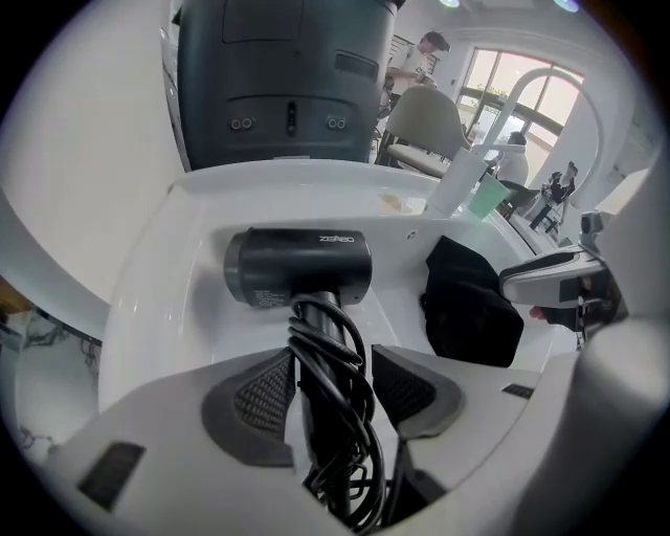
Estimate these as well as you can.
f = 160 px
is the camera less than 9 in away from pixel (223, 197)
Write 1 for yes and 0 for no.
1
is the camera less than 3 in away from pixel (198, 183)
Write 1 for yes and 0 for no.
0
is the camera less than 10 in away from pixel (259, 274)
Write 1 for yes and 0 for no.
1
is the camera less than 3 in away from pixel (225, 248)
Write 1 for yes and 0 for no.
0
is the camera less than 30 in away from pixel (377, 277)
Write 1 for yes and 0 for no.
1
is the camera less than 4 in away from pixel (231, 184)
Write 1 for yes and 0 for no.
0
